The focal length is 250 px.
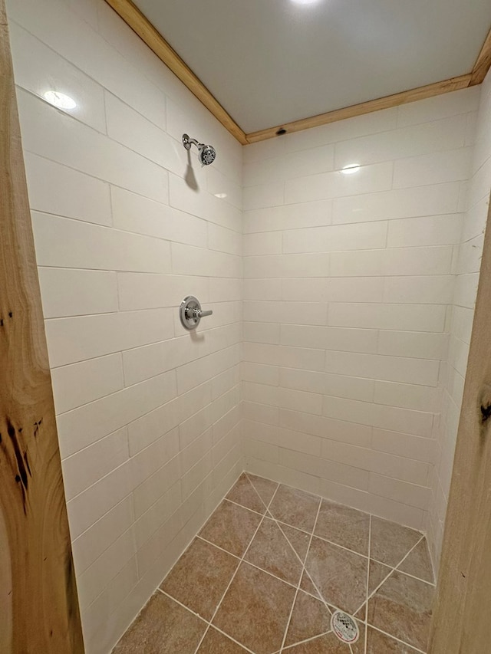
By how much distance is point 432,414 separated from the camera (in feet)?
4.21

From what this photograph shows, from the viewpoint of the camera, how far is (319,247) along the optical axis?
142cm

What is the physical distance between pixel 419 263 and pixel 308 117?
0.94m

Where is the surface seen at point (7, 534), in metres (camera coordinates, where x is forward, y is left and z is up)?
(0.47, 0.44, -0.38)

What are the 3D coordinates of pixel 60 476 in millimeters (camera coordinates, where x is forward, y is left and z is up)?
(566, 415, -335)

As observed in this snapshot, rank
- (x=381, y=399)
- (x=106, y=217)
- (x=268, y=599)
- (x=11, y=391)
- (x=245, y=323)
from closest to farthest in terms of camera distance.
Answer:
(x=11, y=391) → (x=106, y=217) → (x=268, y=599) → (x=381, y=399) → (x=245, y=323)

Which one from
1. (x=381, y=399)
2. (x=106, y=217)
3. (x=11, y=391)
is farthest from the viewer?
(x=381, y=399)

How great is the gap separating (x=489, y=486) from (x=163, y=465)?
3.64 ft

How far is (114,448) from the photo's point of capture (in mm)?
881

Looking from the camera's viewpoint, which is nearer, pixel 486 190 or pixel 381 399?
pixel 486 190

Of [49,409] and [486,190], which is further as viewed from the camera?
[486,190]

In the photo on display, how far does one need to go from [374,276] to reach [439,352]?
1.58ft

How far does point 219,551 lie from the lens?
1.26 meters

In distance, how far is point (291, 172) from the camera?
143 cm

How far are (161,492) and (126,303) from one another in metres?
0.83

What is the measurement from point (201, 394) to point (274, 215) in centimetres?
111

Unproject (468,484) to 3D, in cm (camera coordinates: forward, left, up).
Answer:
(32, -28, -20)

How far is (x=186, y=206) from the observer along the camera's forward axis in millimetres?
1141

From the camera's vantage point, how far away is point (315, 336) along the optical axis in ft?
4.87

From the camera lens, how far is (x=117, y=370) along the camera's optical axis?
0.88 m

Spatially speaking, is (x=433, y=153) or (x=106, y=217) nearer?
(x=106, y=217)

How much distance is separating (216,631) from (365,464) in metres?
1.01

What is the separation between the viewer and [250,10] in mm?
811
